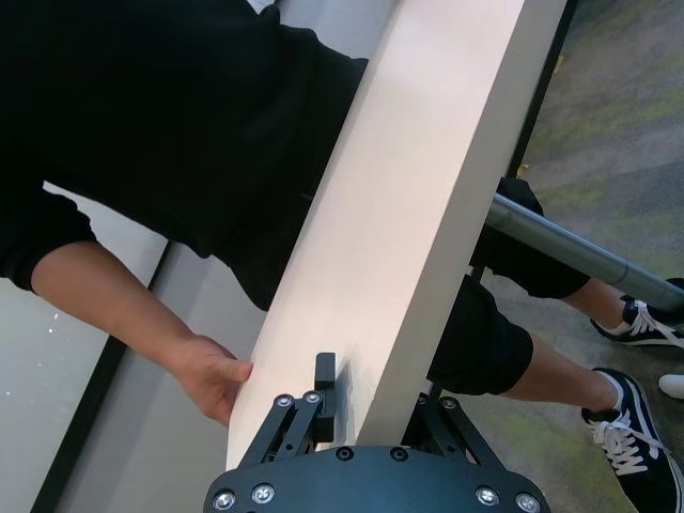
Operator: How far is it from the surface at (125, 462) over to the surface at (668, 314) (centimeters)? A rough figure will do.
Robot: 129 centimetres
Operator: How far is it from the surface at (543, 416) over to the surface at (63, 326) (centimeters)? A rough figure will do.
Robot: 126 centimetres
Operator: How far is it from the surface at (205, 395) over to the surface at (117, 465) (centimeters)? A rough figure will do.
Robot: 95 centimetres
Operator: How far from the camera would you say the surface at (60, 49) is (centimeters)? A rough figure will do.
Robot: 40 centimetres
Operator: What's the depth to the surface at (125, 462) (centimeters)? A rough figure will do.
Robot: 116 centimetres
